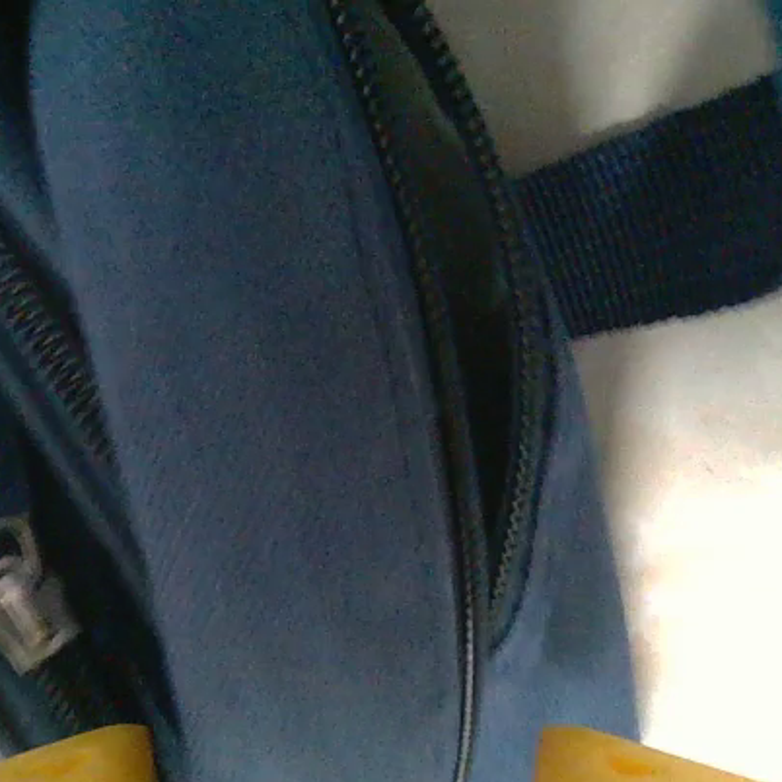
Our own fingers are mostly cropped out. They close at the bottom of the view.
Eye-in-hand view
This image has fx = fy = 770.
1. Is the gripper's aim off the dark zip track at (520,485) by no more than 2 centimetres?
nope
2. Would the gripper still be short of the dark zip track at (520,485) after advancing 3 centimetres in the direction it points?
nope
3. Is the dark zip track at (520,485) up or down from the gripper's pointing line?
up
